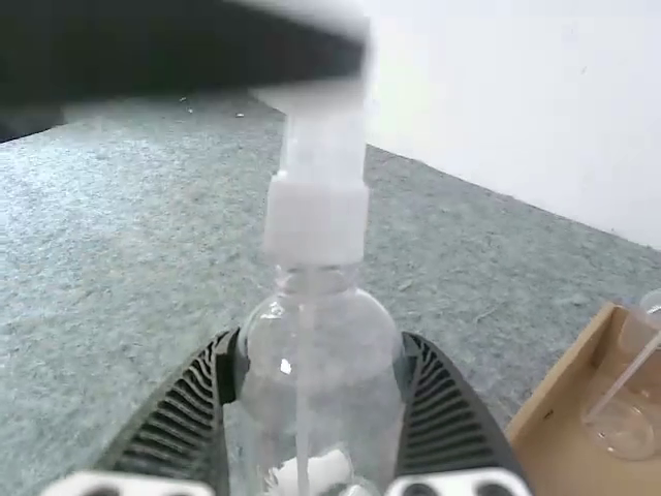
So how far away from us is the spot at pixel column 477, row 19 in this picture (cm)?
Roughly 40.9 cm
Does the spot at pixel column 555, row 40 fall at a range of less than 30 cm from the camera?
No
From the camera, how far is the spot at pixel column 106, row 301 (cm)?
Roughly 31.2 cm
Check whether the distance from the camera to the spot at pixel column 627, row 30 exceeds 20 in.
No
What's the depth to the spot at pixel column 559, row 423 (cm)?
Roughly 26.7 cm
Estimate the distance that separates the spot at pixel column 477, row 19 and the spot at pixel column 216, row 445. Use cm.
Roughly 42.5 cm
